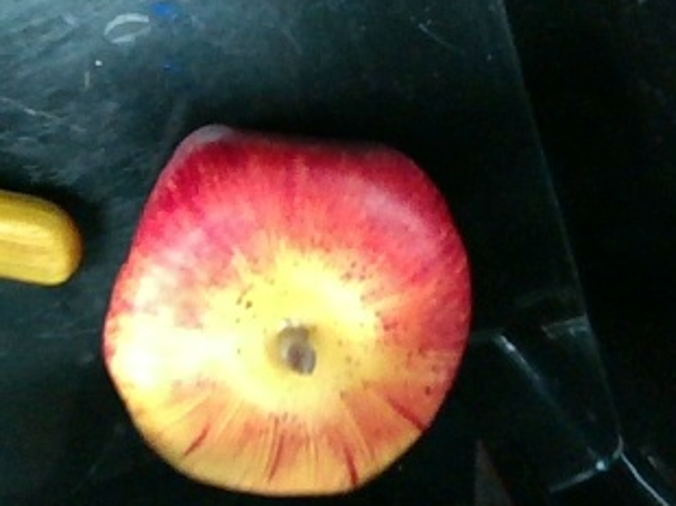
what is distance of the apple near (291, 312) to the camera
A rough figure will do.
about 14 centimeters
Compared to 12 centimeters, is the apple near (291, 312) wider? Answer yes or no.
no
